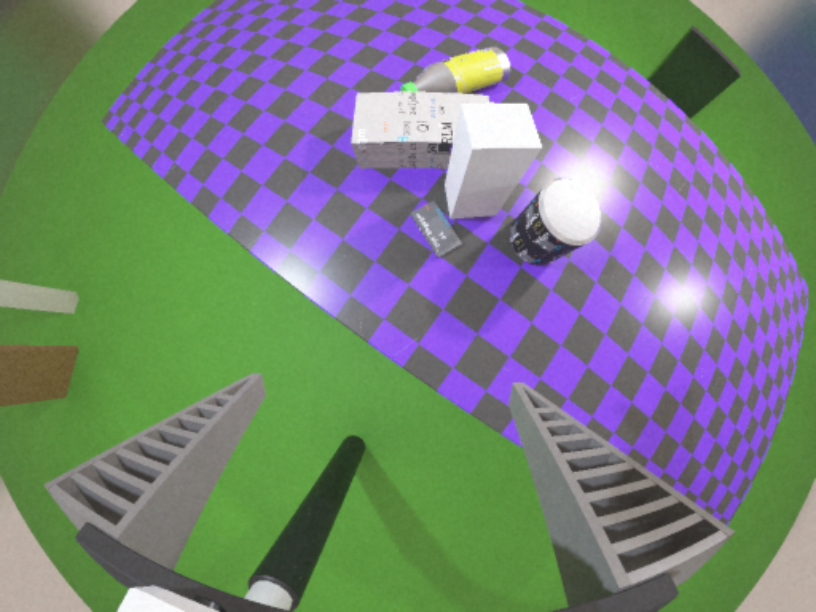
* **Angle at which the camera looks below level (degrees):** 85°
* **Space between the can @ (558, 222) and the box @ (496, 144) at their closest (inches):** 1 inch
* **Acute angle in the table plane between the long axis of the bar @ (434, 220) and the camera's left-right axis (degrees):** 59°
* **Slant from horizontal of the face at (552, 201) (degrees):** 2°
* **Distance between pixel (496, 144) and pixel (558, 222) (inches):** 4 inches
